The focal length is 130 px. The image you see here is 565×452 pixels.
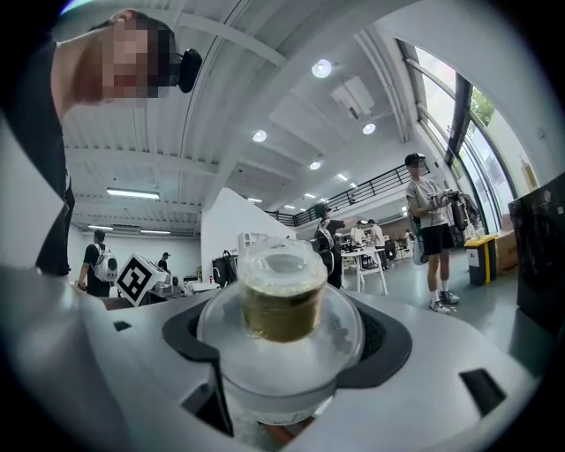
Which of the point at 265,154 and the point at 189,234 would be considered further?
the point at 265,154

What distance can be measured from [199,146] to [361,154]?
6.735 m

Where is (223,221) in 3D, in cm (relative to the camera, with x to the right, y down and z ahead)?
(-182.8, -15.8, 412.9)

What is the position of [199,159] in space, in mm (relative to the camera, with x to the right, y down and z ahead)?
(-1417, -1167, 1981)

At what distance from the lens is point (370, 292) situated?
199.2 cm

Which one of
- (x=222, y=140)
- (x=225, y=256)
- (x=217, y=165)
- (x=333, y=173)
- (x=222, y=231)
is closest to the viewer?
(x=222, y=140)

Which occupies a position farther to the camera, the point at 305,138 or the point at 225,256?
the point at 305,138

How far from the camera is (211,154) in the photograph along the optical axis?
6.430 feet

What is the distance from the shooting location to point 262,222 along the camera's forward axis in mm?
5475

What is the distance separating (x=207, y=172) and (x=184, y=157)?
0.489 m

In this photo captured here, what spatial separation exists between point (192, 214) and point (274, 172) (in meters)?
4.918

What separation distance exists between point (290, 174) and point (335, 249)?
669.4cm

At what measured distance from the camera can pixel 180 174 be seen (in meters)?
2.198

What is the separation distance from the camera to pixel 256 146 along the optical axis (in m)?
5.506

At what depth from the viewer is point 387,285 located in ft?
6.768

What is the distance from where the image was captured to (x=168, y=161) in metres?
1.675

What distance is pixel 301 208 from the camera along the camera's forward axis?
9.209 meters
